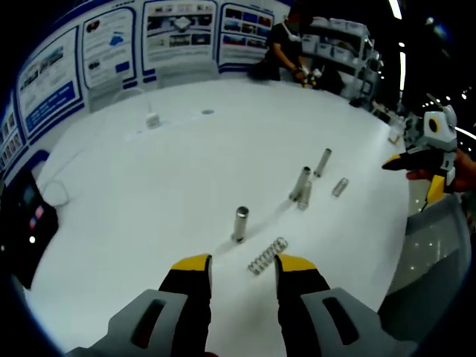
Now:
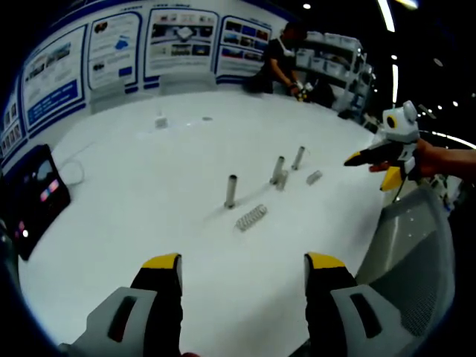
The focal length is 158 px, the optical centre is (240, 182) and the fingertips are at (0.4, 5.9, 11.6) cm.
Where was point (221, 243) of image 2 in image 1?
[230, 292]
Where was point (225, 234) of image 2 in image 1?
[236, 279]
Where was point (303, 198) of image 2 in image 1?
[329, 217]
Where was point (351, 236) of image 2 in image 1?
[381, 263]
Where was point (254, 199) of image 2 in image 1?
[271, 225]
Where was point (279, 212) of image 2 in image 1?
[303, 238]
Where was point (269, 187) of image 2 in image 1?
[289, 206]
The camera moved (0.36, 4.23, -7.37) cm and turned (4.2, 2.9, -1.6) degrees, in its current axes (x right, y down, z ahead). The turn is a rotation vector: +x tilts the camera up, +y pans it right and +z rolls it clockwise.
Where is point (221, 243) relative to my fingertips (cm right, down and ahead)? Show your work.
In image 1: (230, 292)
Lens distortion: too large to triangulate
Depth ≈ 19.6 cm
Right of the camera ≈ -2.5 cm
Down from the camera ≈ 8.1 cm
From the fingertips = (right, down, depth) − fingertips = (-2.5, 8.1, 19.6) − (0.4, 5.9, 11.6) = (-2.9, 2.2, 8.0) cm
Between the fingers? no
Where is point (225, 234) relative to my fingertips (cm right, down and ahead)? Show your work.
In image 1: (236, 279)
Lens distortion: too large to triangulate
Depth ≈ 20.7 cm
Right of the camera ≈ -2.0 cm
Down from the camera ≈ 7.1 cm
From the fingertips = (right, down, depth) − fingertips = (-2.0, 7.1, 20.7) − (0.4, 5.9, 11.6) = (-2.4, 1.2, 9.1) cm
Between the fingers? no
